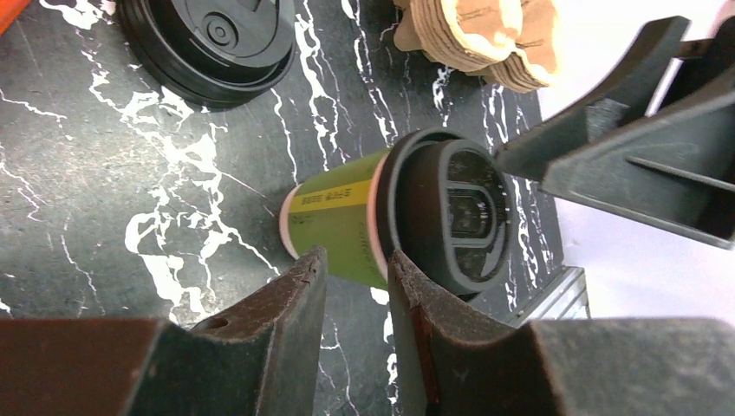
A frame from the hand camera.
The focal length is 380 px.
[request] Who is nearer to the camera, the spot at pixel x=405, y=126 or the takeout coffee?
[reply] takeout coffee
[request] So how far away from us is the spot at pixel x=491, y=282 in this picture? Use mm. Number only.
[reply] 175
